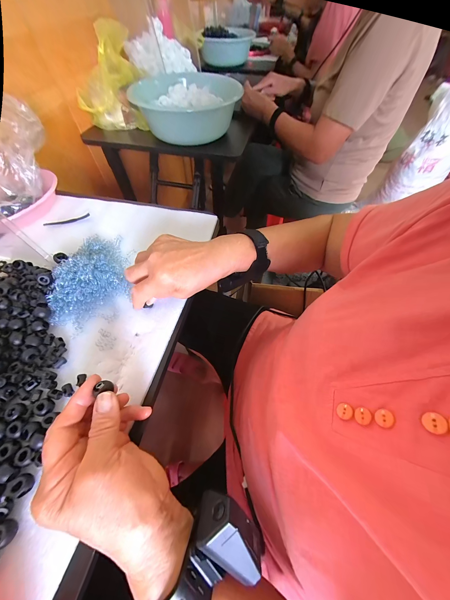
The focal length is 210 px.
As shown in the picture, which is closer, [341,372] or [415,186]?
[341,372]

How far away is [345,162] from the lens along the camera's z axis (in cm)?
66.3

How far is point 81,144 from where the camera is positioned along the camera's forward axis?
62.4cm

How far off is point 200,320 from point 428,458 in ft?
1.313

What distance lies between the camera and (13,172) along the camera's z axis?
1.279 feet

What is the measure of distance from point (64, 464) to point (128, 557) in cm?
8.0

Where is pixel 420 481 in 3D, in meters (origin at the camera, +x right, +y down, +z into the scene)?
(0.115, 0.107, 0.122)

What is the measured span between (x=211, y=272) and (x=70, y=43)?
699 mm

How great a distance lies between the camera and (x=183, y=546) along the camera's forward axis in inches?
6.41

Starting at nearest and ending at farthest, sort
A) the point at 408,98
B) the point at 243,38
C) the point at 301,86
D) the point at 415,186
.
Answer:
the point at 408,98 → the point at 301,86 → the point at 243,38 → the point at 415,186

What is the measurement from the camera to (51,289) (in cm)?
29.4

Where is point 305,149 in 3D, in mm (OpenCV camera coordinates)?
(232, -436, 598)

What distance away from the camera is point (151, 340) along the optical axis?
0.276 meters

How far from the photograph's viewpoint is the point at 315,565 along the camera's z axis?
0.481 feet

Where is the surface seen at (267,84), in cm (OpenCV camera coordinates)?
(14.3, -72.2, 69.2)

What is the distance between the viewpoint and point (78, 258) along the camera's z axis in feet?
1.027

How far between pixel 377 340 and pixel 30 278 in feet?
1.463

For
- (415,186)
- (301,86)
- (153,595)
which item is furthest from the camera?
(415,186)

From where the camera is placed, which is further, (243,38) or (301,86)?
(243,38)

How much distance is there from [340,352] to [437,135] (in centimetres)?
170.9

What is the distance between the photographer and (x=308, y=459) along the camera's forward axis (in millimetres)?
165

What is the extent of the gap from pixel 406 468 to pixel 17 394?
36.2 cm

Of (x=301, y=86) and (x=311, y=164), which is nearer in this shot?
(x=311, y=164)
